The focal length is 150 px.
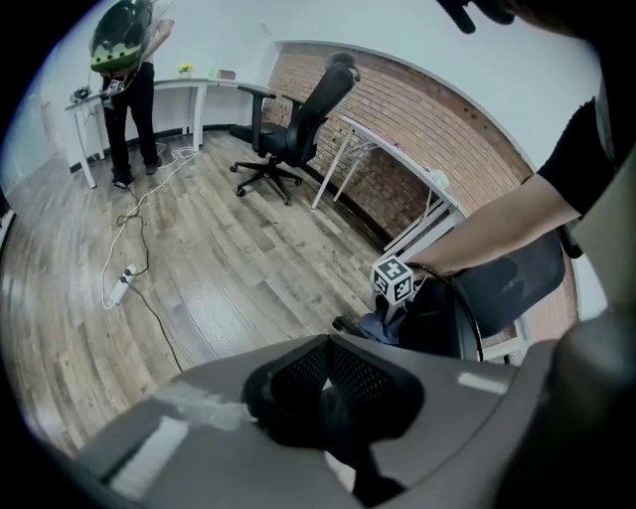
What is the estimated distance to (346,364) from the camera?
0.281ft

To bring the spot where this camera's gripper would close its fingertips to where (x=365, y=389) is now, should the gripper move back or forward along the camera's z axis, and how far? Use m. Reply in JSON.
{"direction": "back", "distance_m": 0.042}

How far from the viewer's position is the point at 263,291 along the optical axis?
72.2 centimetres

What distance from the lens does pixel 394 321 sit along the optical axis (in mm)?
383

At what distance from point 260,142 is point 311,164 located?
91.8cm

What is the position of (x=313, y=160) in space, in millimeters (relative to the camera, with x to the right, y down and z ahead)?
(-120, -1136, 1494)

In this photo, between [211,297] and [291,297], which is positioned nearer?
[211,297]

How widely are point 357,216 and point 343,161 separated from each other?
576 millimetres

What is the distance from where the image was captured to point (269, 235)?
923 mm

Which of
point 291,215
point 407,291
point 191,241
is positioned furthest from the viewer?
point 291,215

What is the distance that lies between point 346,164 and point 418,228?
970 mm

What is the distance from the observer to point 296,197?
125.5cm

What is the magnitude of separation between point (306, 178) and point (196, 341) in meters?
1.67

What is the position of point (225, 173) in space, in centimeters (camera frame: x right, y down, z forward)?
(-85.4, -76.1, 104.4)

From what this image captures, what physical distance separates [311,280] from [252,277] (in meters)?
0.33

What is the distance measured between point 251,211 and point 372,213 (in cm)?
109.1

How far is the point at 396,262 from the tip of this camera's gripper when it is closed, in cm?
27.4

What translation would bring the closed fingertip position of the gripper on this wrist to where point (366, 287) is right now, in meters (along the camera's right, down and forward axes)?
(0.290, 0.134, 0.925)

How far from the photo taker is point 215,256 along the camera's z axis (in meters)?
0.69

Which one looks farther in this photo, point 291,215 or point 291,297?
point 291,215

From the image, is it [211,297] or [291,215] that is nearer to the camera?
[211,297]

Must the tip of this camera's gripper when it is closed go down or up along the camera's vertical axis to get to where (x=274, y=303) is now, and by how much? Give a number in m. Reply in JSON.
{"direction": "down", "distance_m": 0.159}

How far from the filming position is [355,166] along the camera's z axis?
117.1 cm

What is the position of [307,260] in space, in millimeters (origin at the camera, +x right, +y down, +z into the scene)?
(-105, -3, 942)

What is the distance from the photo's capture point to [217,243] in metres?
0.73

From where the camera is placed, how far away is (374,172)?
120.8 centimetres

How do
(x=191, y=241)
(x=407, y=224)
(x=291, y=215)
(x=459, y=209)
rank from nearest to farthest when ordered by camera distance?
1. (x=459, y=209)
2. (x=191, y=241)
3. (x=291, y=215)
4. (x=407, y=224)
